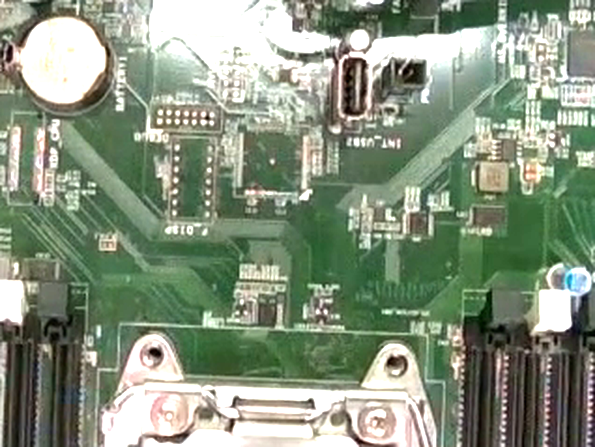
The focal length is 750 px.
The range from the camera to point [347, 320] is 17.3 centimetres.
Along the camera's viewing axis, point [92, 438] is 16.4 centimetres out.
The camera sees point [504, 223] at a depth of 17.7 centimetres.
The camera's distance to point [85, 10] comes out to 17.2 centimetres.
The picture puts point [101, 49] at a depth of 16.5 centimetres.
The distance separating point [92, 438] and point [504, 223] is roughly 10.7 centimetres.
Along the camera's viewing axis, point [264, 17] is 17.5 centimetres out.
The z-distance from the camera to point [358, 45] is 16.4 centimetres.
